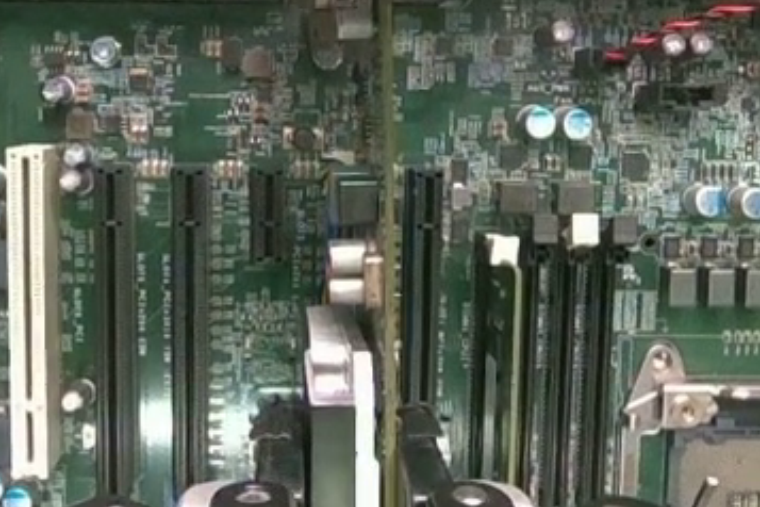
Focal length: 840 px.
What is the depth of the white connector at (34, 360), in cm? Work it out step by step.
True size ~ 8.6 cm
Opposite edges: (31, 145), (36, 478)
Apparent size = sqrt((36 - 31)**2 + (478 - 145)**2) = 333 px
Depth = focal length * true size / apparent size = 840 * 8.6 / 333 = 21.7 cm
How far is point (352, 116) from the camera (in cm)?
22.3
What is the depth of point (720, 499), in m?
0.23
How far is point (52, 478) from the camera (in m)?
0.23
